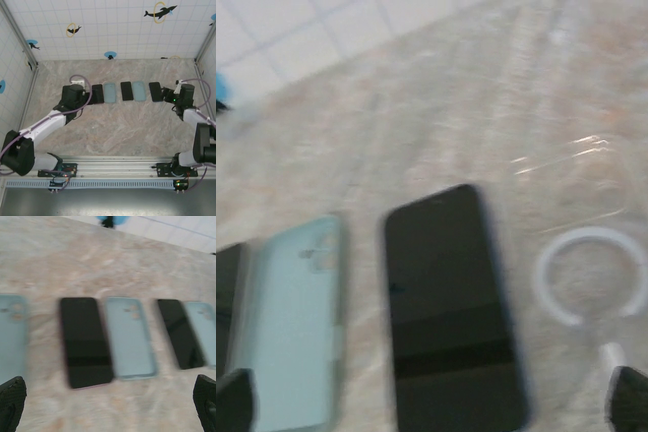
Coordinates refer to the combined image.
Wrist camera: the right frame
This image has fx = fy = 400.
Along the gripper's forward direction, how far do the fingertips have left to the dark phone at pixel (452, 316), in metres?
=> 0.104
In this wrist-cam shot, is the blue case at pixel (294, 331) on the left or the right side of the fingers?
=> left
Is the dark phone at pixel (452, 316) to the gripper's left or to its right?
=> right
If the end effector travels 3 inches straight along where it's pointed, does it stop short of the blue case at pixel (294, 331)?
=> Yes.
